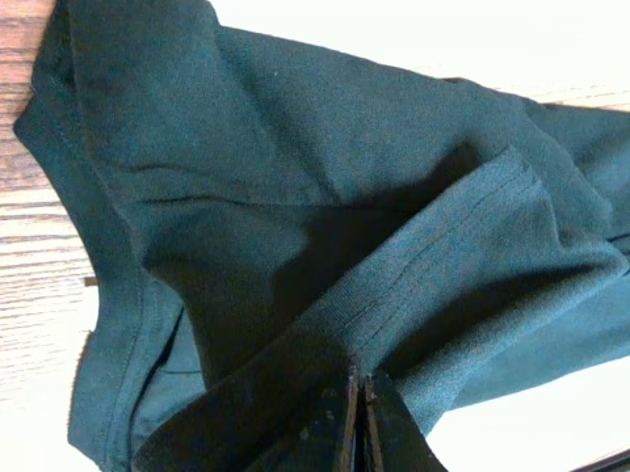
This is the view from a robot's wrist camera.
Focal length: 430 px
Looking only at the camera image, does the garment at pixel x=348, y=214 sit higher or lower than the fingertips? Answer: higher
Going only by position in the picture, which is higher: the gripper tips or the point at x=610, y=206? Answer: the point at x=610, y=206
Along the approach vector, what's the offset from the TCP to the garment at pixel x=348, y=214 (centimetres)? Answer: 11.9cm
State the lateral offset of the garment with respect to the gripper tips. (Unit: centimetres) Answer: left: 0.6cm
